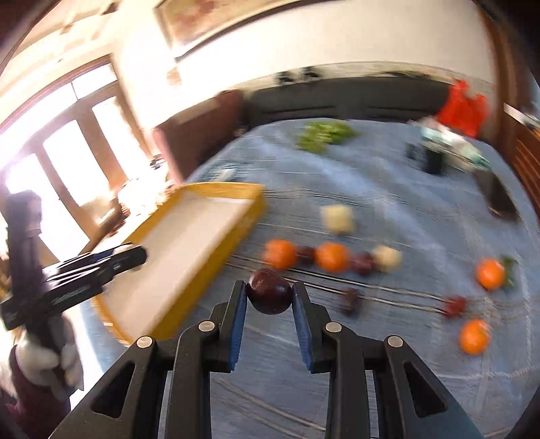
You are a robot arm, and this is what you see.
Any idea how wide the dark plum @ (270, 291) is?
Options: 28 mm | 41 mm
28 mm
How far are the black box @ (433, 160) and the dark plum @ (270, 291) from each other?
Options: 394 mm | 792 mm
394 mm
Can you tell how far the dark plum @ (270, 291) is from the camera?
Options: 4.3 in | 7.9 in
4.3 in
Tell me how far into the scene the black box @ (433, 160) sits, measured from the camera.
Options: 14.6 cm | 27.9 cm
27.9 cm
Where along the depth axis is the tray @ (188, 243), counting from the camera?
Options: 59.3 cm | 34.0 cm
34.0 cm
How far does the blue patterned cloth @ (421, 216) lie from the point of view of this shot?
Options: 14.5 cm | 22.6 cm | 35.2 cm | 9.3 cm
22.6 cm
